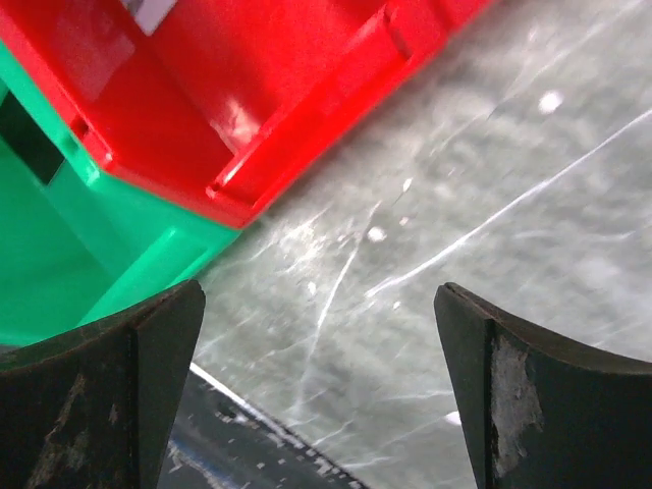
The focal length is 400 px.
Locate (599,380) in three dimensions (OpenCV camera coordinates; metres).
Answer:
(0.037, 0.019, 0.055)

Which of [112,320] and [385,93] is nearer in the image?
[112,320]

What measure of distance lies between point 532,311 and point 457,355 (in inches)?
3.54

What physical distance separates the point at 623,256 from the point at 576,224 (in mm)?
24

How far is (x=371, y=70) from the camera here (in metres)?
0.15

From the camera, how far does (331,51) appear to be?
18.6cm

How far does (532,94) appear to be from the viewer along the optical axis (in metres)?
0.17

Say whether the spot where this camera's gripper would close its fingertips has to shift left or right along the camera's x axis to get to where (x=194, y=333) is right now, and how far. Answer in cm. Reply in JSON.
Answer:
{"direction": "left", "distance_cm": 4.4}

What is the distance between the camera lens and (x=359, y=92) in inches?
6.05

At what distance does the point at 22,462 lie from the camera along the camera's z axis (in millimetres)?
64

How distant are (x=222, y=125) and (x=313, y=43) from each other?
0.204ft

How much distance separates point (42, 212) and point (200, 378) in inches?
5.61

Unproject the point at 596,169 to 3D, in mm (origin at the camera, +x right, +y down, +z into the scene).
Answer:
(111, -30, 168)

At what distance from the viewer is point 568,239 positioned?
17.7cm

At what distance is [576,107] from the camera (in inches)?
6.50

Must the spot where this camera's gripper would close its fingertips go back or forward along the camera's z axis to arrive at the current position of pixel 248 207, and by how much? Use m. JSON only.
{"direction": "forward", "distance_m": 0.029}

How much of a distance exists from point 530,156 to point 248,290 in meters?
0.16

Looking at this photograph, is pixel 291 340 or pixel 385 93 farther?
pixel 291 340

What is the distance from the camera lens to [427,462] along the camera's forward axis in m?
0.22

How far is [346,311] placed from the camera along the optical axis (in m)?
0.21

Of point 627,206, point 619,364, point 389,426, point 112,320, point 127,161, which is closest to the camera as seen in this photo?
point 619,364

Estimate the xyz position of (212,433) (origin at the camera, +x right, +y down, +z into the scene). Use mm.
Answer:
(-80, 126, 261)

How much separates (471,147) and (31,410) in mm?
175

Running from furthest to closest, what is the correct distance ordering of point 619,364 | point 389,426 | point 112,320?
point 389,426 > point 112,320 > point 619,364

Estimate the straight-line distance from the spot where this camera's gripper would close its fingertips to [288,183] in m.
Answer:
0.05

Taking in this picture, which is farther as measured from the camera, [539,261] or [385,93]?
[539,261]

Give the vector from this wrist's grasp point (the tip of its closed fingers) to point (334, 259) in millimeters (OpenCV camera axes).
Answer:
(4, -8, 61)
